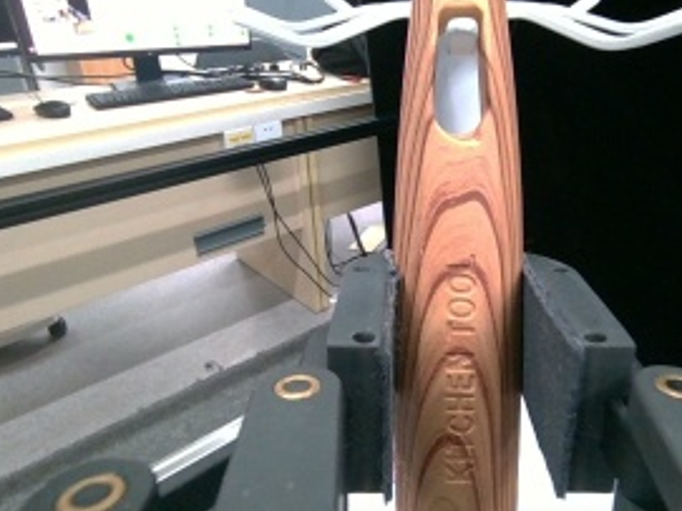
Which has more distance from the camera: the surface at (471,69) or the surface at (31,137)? the surface at (31,137)
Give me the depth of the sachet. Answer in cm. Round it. The camera can't see the sachet from here.
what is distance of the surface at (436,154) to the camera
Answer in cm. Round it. 10cm
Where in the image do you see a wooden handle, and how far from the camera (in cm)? (459,280), 9cm
